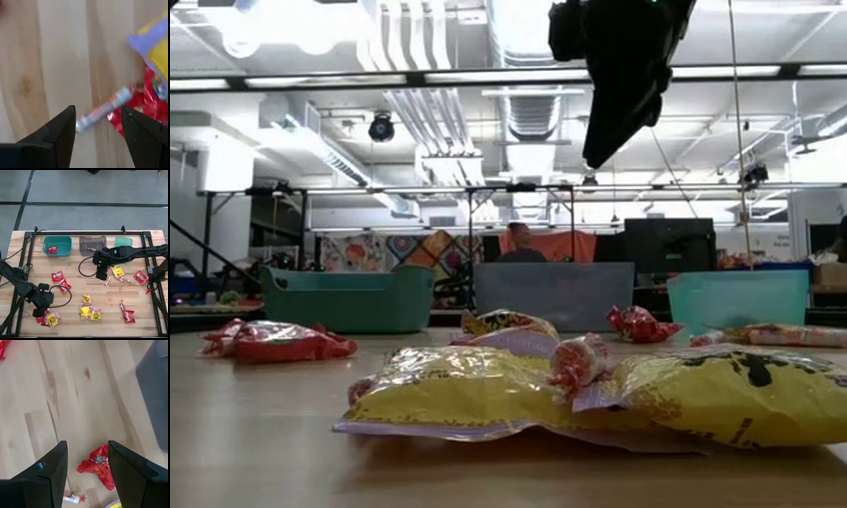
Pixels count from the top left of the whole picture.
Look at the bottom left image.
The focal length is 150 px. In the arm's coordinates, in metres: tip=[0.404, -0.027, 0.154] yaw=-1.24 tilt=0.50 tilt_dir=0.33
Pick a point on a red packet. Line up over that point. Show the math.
Red packet: pixel (97, 466)
Spot straight below the gripper: (82, 446)
Error right in the image ≈ 0.021 m
Error up in the image ≈ -0.031 m
Image right, in the arm's axes = (cos(yaw), sin(yaw)) = (cos(-1.24), sin(-1.24)) = (0.325, -0.946)
Image up, in the arm's axes = (-sin(yaw), cos(yaw)) = (0.946, 0.325)
Move = error right × image right + error up × image up = 0.021 × (0.325, -0.946) + (-0.031) × (0.946, 0.325) = (-0.023, -0.030) m
Goal = tip + move = (0.404, -0.027) + (-0.023, -0.030) = (0.381, -0.057) m
Distance to move = √((-0.023)² + (-0.030)²) = 0.038 m
Lined up before moving (within 0.02 m)? 0.038 ≥ 0.02, so no
